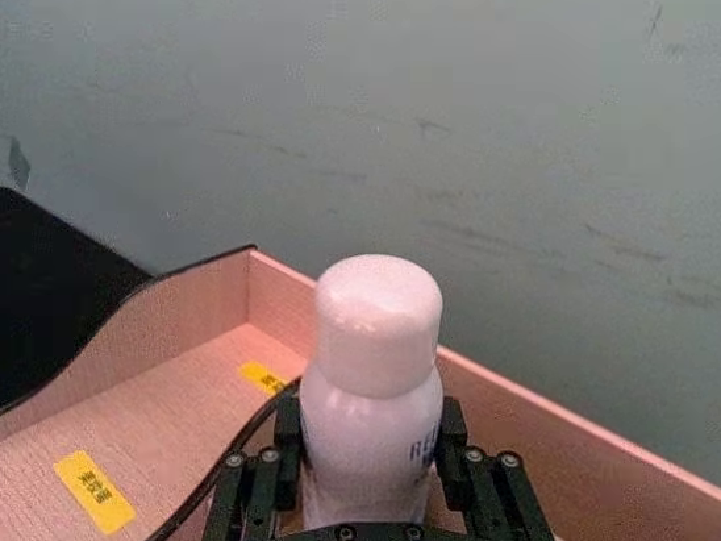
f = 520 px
Query: How far is the bottle @ x=374, y=363 from me, looking through this camera? Reply in plain English.
Result: It's 4.9 inches away.
Query: Tell me the distance from the viewpoint to the surface at x=351, y=225. Reply in plain English.
Result: Somewhere near 14.7 inches.
Query: Measure the straight-line distance from the surface at x=351, y=225 to the bottle @ x=374, y=363. Reply in plain English.
Result: That's roughly 10.0 inches.
Query: What's the z-distance of the surface at x=525, y=204 from the camera? Reply in plain English.
Result: Somewhere near 11.5 inches.
